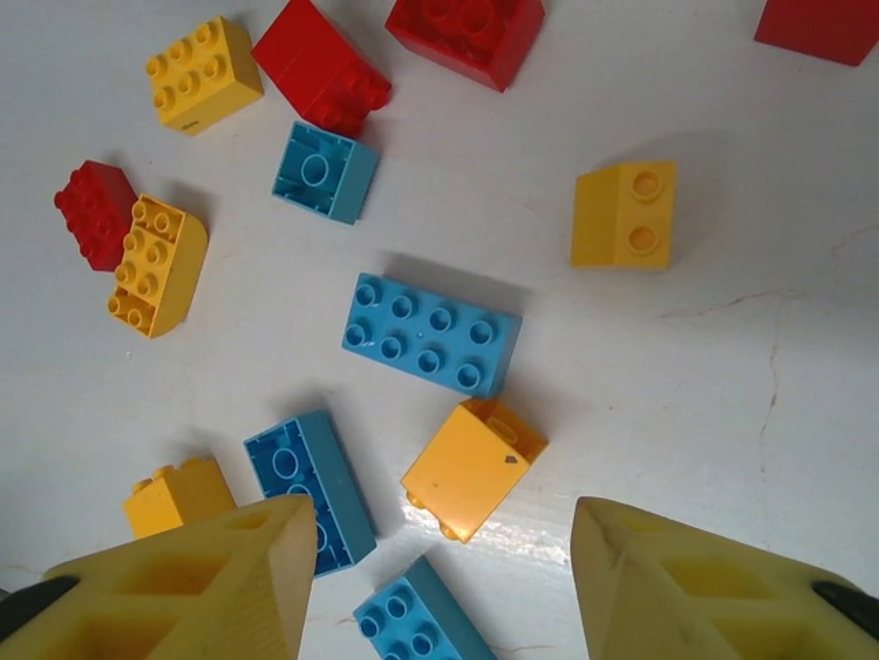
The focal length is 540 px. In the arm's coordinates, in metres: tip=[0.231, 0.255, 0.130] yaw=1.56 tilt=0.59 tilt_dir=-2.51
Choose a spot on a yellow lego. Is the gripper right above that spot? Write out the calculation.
Yellow lego: at (484, 450)
Where the gripper would land: (560, 419)
Error right in the image ≈ -0.021 m
Error up in the image ≈ -0.006 m
Image right, in the arm's axes = (cos(yaw), sin(yaw)) = (cos(1.56), sin(1.56)) = (0.011, 1.000)
Image up, in the arm's axes = (-sin(yaw), cos(yaw)) = (-1.000, 0.011)
Move = error right × image right + error up × image up = -0.021 × (0.011, 1.000) + (-0.006) × (-1.000, 0.011) = (0.006, -0.021) m
Goal = tip + move = (0.231, 0.255) + (0.006, -0.021) = (0.237, 0.234) m
Distance to move = √(0.006² + (-0.021)²) = 0.022 m
Lined up (within 0.02 m)? 0.022 ≥ 0.02, so no
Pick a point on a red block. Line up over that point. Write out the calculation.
Red block: at (96, 202)
Where the gripper would land: (560, 419)
Error right in the image ≈ -0.224 m
Error up in the image ≈ 0.095 m
Image right, in the arm's axes = (cos(yaw), sin(yaw)) = (cos(1.56), sin(1.56)) = (0.011, 1.000)
Image up, in the arm's axes = (-sin(yaw), cos(yaw)) = (-1.000, 0.011)
Move = error right × image right + error up × image up = -0.224 × (0.011, 1.000) + 0.095 × (-1.000, 0.011) = (-0.097, -0.223) m
Goal = tip + move = (0.231, 0.255) + (-0.097, -0.223) = (0.134, 0.032) m
Distance to move = √((-0.097)² + (-0.223)²) = 0.243 m
Lined up already (within 0.02 m)? 0.243 ≥ 0.02, so no
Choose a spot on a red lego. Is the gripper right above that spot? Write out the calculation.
Red lego: at (334, 88)
Where the gripper would land: (560, 419)
Error right in the image ≈ -0.081 m
Error up in the image ≈ 0.125 m
Image right, in the arm's axes = (cos(yaw), sin(yaw)) = (cos(1.56), sin(1.56)) = (0.011, 1.000)
Image up, in the arm's axes = (-sin(yaw), cos(yaw)) = (-1.000, 0.011)
Move = error right × image right + error up × image up = -0.081 × (0.011, 1.000) + 0.125 × (-1.000, 0.011) = (-0.126, -0.080) m
Goal = tip + move = (0.231, 0.255) + (-0.126, -0.080) = (0.105, 0.175) m
Distance to move = √((-0.126)² + (-0.080)²) = 0.149 m
Lined up (within 0.02 m)? 0.149 ≥ 0.02, so no
